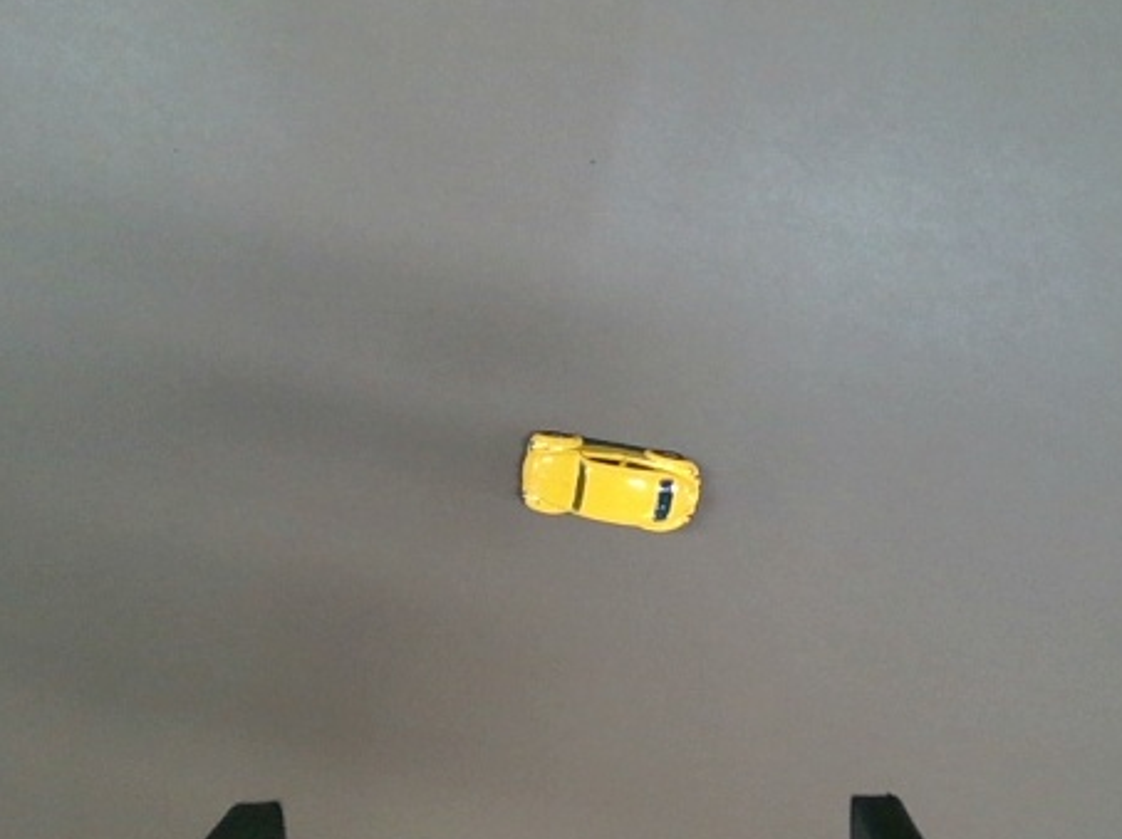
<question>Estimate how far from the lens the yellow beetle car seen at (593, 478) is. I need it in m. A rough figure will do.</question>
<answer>Around 0.55 metres.</answer>
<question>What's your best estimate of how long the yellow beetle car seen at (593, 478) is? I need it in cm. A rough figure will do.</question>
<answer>Somewhere around 10 centimetres.</answer>
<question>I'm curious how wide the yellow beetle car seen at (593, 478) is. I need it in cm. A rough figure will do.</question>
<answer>4 centimetres wide.</answer>
